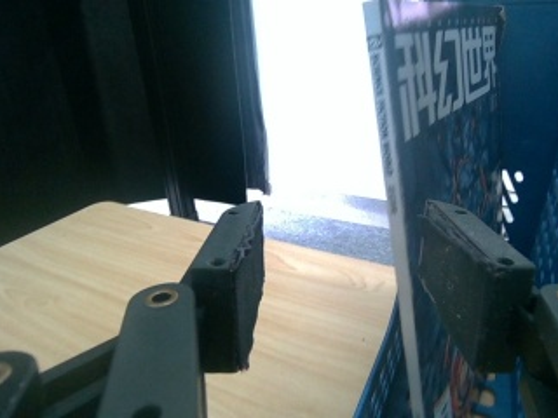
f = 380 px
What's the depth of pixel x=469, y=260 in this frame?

Around 7.6cm.

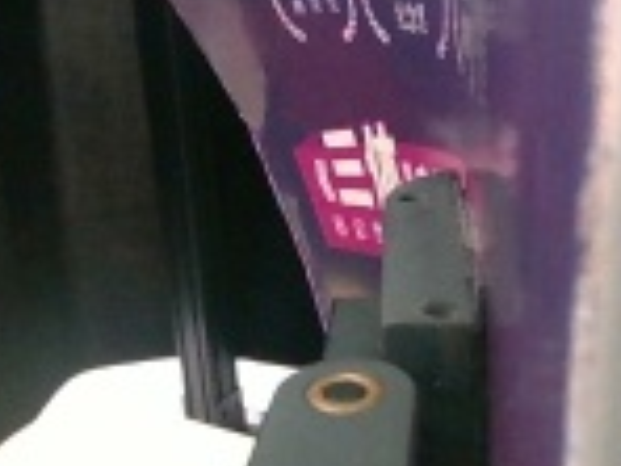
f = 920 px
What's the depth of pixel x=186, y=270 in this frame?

Around 172.1cm.

